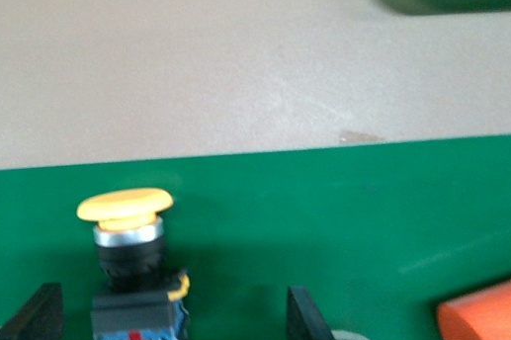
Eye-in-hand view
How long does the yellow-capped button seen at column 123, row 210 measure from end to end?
4.2 cm.

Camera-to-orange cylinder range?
14.2 cm.

